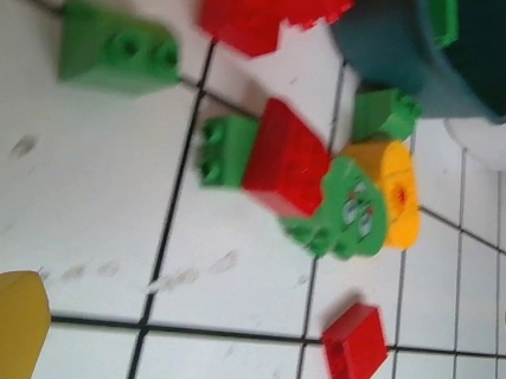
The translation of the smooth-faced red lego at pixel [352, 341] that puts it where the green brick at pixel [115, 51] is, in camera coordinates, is 9.2 cm left, 13.9 cm up and 10.5 cm back.
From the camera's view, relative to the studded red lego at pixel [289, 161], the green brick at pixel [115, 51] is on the left.
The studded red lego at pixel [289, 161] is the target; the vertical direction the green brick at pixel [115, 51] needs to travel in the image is down.
